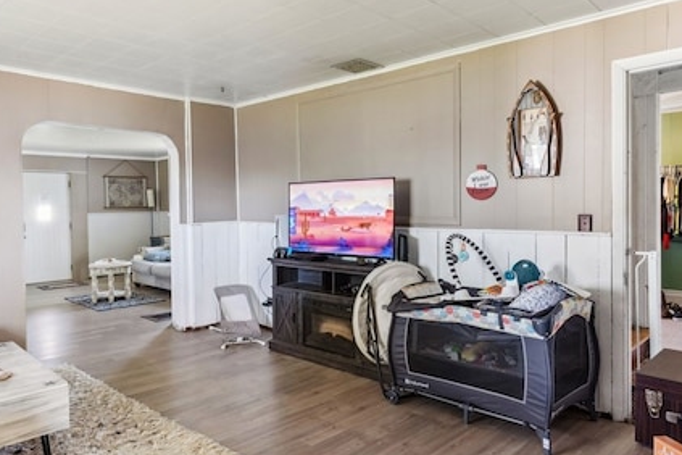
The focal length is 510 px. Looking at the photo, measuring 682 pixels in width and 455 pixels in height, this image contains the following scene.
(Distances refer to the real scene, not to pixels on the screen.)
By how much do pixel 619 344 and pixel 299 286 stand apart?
2.36 meters

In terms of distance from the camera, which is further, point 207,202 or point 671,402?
point 207,202

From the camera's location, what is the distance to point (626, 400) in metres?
3.32

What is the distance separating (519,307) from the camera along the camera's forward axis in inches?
116

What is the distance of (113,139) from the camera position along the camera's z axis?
7.15 meters

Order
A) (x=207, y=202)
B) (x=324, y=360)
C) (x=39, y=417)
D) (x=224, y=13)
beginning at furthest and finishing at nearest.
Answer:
(x=207, y=202) → (x=324, y=360) → (x=224, y=13) → (x=39, y=417)

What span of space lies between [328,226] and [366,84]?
129 centimetres

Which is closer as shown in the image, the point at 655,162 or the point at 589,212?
the point at 589,212

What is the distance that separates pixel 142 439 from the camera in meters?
2.74

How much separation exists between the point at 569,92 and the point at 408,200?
137cm

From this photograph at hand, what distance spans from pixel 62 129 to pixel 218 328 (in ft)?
11.0

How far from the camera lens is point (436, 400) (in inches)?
139

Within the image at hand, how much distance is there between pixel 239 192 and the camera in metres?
5.68

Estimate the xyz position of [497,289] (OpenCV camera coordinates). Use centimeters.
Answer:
(97, 39, 340)

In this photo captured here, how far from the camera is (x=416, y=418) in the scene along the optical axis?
325 centimetres

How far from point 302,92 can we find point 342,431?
325cm

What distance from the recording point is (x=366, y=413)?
330 cm

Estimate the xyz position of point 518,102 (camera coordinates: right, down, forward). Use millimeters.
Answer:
(1180, -853, 3635)

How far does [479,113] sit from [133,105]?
10.4ft

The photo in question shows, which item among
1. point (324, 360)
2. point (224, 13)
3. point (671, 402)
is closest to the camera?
point (671, 402)

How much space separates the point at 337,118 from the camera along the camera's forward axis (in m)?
4.74

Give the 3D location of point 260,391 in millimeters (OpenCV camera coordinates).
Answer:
(-592, 1176, 3611)

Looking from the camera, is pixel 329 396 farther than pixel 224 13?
Yes
